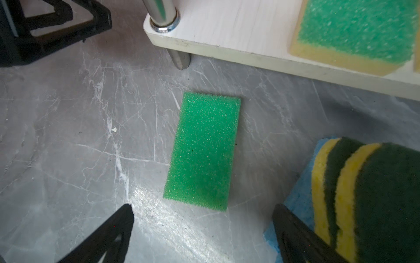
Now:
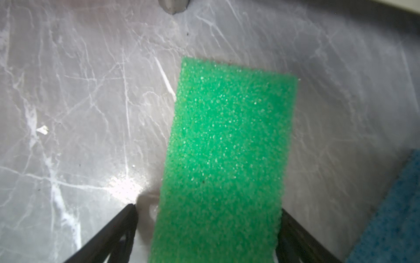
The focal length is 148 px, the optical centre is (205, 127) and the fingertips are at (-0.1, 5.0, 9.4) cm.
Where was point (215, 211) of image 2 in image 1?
[198, 165]
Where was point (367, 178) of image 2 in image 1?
[293, 156]
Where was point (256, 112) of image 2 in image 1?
[219, 116]
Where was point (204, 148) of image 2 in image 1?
[193, 134]
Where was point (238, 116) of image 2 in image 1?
[210, 118]
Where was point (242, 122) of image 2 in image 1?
[212, 121]
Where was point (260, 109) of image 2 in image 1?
[221, 114]
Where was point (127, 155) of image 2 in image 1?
[155, 142]
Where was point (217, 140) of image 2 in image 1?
[199, 130]
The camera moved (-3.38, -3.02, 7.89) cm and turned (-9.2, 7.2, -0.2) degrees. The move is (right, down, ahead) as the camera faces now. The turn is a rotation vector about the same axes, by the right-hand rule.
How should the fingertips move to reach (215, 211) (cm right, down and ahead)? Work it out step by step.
Same point in image 1: (198, 165)
Lens distortion: small
Corrected for the turn = (198, 165) rotated by (9.2, -7.2, 0.2) degrees = (179, 141)
Shift in y = 141 - 211 = -70 px
Pixels from centre = 141 - 127 = 14 px
Depth = (focal length · move down - pixels from centre · move ahead) / shift = (148 · (-3.02) - 14 · 7.89) / (-70) = (-446.96 - 110.46) / (-70) = -557.42 / (-70) = 8.0 cm
Right of the camera ≈ 0.6 cm
Down from the camera ≈ 4.3 cm
From the fingertips = (right, down, depth) - fingertips = (0.6, 4.3, 8.0) - (-0.1, 5.0, 9.4) = (0.7, -0.7, -1.4) cm
Between the fingers? maybe
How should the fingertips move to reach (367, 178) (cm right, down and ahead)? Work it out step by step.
Same point in image 1: (293, 156)
Lens distortion: small
Corrected for the turn = (293, 156) rotated by (9.2, -7.2, 0.2) degrees = (268, 131)
Shift in x = 268 - 367 = -99 px
Pixels from centre = 268 - 205 = 63 px
Depth = (focal length · move right - pixels from centre · move ahead) / shift = (148 · (-3.38) - 63 · 7.89) / (-99) = (-500.24 - 497.07) / (-99) = -997.31 / (-99) = 10.1 cm
Right of the camera ≈ 11.2 cm
Down from the camera ≈ 3.3 cm
From the fingertips = (right, down, depth) - fingertips = (11.2, 3.3, 10.1) - (-0.1, 5.0, 9.4) = (11.3, -1.7, 0.7) cm
Between the fingers? no
